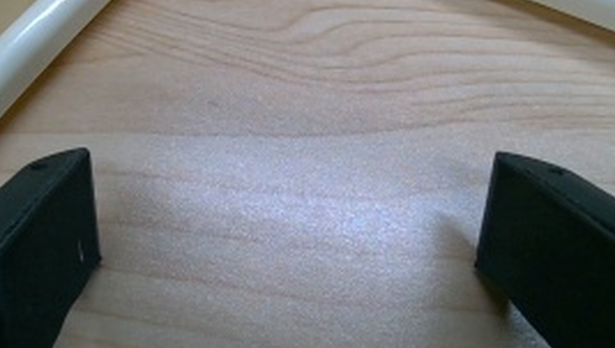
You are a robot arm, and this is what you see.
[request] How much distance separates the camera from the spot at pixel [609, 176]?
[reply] 0.120 m or so.
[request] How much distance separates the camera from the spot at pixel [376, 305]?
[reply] 0.101 m or so.
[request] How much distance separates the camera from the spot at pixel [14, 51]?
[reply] 0.107 m or so.
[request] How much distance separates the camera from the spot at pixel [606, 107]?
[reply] 0.129 m or so.
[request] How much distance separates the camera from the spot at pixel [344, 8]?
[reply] 0.135 m or so.
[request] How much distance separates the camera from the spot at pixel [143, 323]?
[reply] 0.094 m or so.
